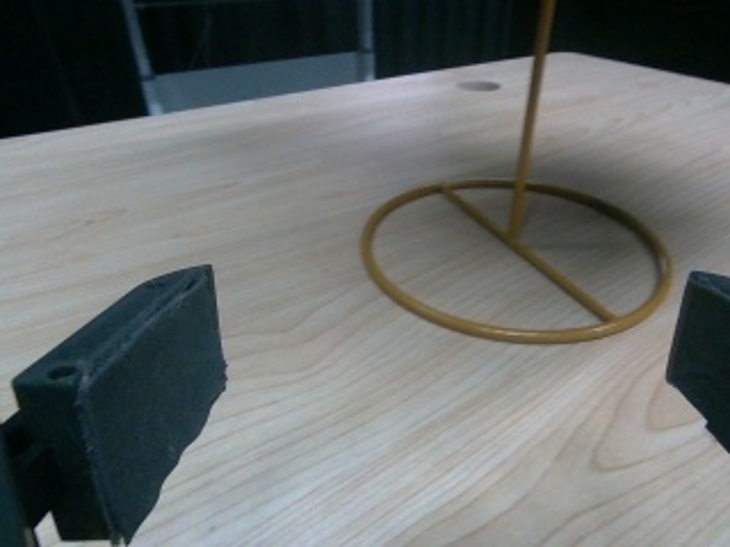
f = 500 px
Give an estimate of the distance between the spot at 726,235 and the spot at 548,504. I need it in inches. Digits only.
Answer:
8.5
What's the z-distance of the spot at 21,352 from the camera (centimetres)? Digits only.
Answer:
21.0
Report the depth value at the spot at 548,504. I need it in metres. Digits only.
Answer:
0.143
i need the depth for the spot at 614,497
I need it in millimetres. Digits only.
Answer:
143
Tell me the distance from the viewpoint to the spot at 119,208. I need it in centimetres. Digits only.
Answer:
32.1
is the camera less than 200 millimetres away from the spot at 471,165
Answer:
no
